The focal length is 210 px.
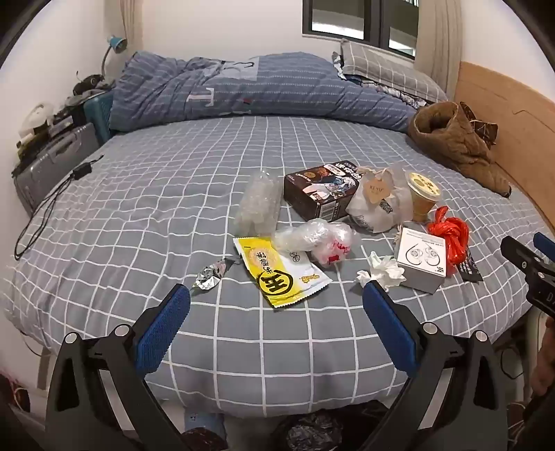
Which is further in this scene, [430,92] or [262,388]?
[430,92]

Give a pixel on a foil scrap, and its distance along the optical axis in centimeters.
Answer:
(207,275), 23.5 centimeters

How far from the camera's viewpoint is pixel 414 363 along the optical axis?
51 millimetres

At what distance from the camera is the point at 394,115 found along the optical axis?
77.5cm

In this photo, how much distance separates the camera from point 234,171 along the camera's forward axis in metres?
0.445

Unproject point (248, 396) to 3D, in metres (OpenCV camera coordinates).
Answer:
(-0.027, 0.168, 0.163)

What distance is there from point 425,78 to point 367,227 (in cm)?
120.9

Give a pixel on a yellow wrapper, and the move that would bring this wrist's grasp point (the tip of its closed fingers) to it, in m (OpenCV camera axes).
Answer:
(277, 273), offset (0.003, 0.020, 0.121)

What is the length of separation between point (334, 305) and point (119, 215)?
390 millimetres

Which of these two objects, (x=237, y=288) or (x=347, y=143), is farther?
(x=347, y=143)

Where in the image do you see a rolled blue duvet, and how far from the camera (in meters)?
(260,90), 0.740 meters

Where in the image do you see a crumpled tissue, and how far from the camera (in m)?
[381, 271], 0.208 m

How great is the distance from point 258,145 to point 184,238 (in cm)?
38.9

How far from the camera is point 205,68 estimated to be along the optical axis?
0.774 meters

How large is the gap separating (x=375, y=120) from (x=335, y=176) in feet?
2.341

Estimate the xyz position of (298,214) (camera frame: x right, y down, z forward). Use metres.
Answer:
(0.037, -0.021, 0.340)

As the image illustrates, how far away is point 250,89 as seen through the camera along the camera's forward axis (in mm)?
738

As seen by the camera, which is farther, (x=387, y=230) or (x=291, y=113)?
(x=291, y=113)

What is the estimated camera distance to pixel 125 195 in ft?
1.230

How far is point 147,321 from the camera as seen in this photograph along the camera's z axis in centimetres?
6.9

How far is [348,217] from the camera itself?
0.337m

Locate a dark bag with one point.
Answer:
[308,430]

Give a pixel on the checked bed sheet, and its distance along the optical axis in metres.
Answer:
(173, 194), 0.376 metres
